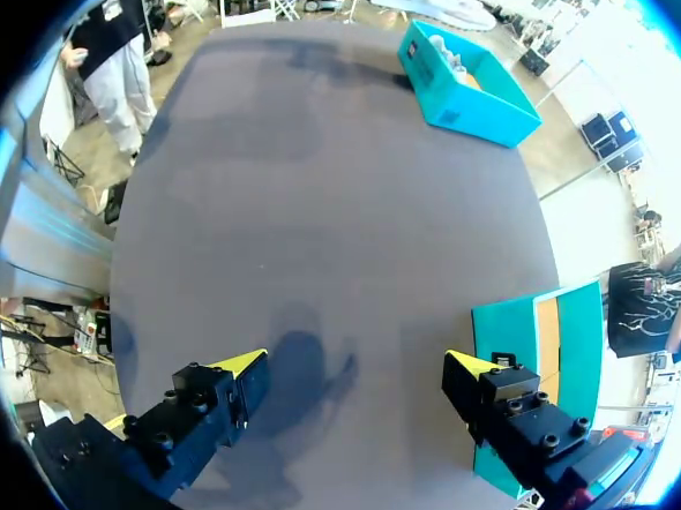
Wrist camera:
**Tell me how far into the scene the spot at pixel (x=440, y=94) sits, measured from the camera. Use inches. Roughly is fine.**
16

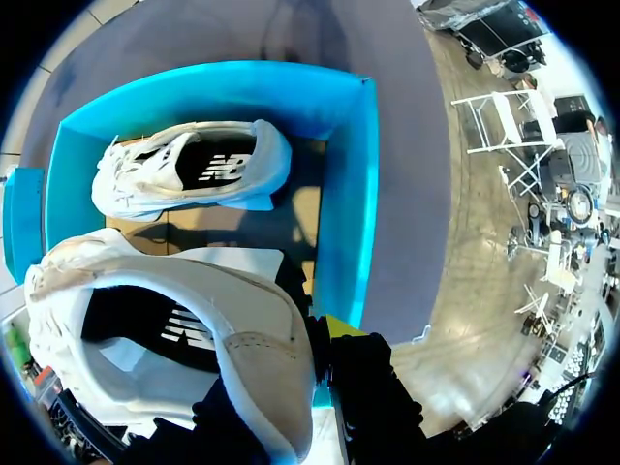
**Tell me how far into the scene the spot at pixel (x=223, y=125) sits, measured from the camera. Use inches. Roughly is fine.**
6

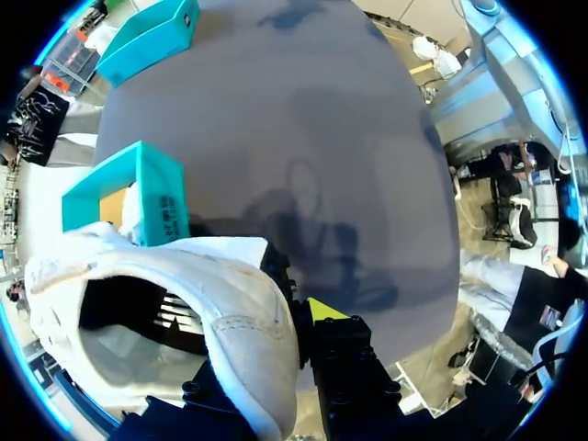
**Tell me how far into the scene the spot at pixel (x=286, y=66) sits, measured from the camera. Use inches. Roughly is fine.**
14

